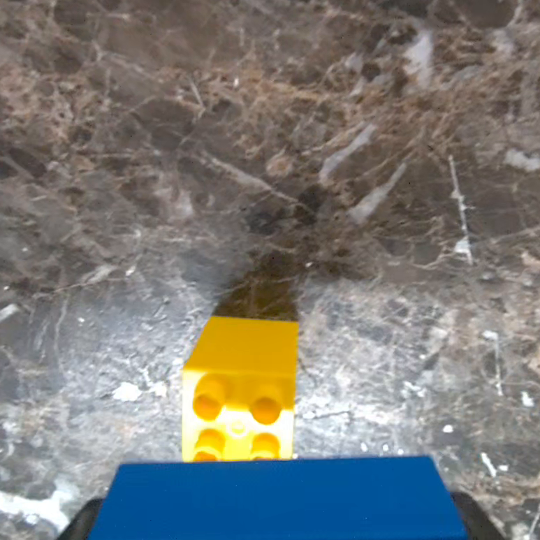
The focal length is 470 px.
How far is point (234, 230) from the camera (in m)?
0.160
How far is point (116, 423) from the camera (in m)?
0.179
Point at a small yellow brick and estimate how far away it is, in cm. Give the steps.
Location: (237, 381)
Edge pixels: (182, 388), (294, 393)
Size in pixels = √((294 - 182)² + (393 - 388)²) = 112 px
True size ≈ 3.1 cm
Distance from the camera = focal length · true size / size in pixels = 470 · 3.1 / 112 = 13.0 cm
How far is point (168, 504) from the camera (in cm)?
8.5
